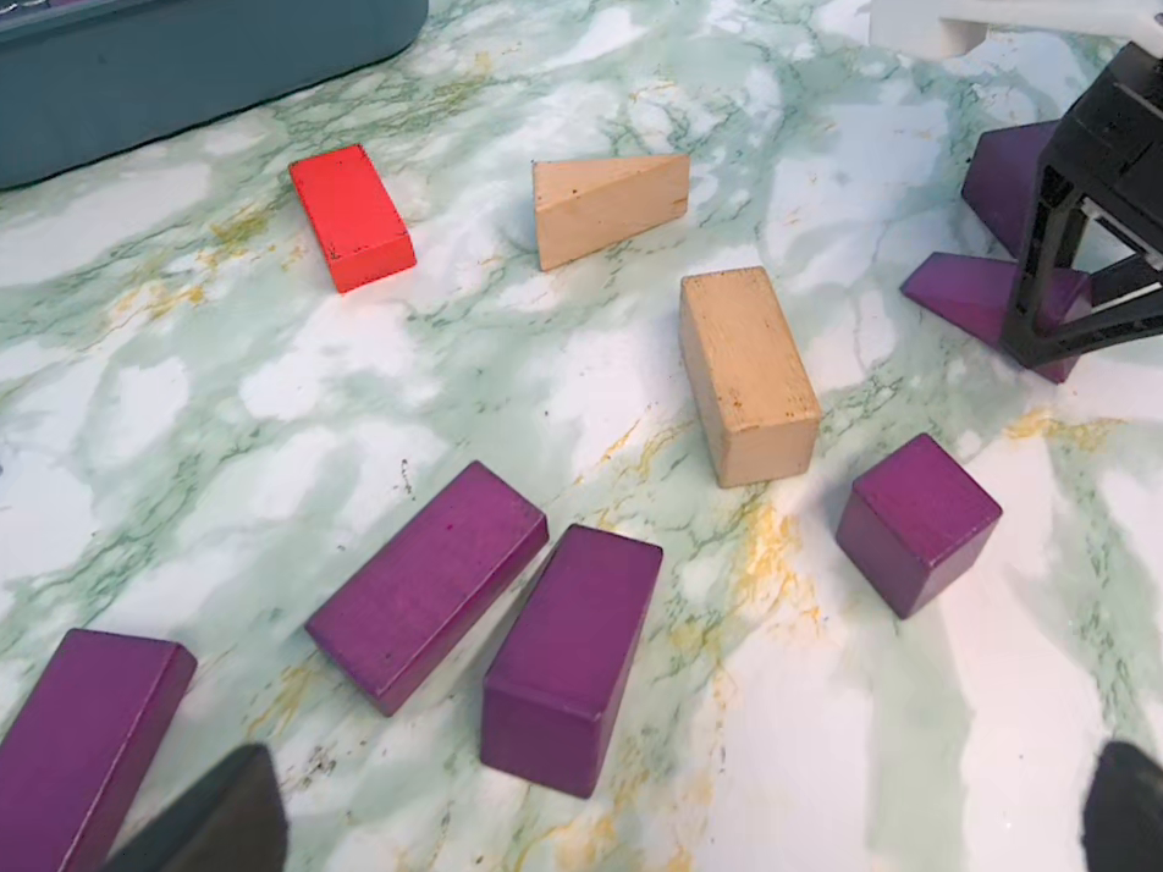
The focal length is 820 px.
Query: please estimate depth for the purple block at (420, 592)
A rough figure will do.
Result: around 0.21 m
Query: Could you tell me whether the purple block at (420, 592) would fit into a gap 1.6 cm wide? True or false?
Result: false
